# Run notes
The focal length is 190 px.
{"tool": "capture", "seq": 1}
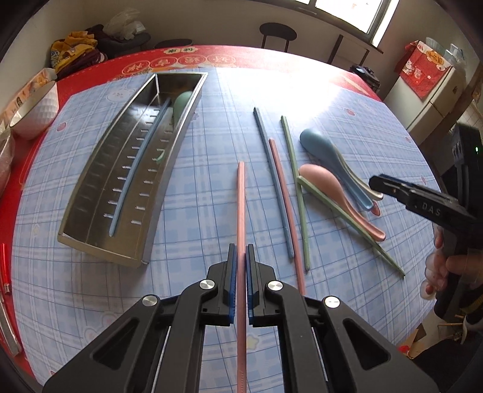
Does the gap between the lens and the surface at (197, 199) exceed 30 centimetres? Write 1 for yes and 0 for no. 0
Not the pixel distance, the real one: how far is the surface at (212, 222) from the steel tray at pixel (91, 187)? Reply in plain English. Estimated: 13.8 centimetres.
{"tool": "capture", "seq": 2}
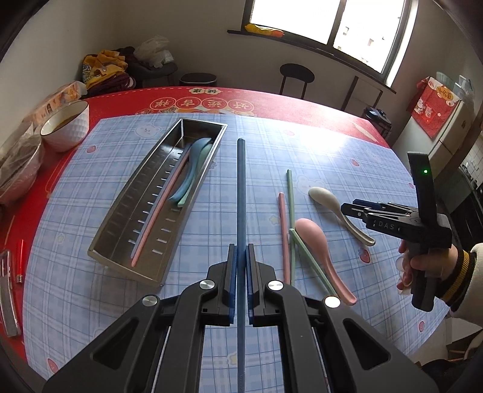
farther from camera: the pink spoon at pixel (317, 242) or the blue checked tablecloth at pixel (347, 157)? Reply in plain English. The blue checked tablecloth is the farther one.
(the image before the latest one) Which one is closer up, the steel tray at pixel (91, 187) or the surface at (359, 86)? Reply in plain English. It looks like the steel tray at pixel (91, 187) is nearer.
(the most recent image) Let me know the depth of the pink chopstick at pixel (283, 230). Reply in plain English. It's roughly 24.7 centimetres from the lens.
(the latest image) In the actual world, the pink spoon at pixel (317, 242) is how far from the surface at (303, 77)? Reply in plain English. Roughly 123.5 centimetres.
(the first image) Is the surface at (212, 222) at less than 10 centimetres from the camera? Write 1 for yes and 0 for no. 0
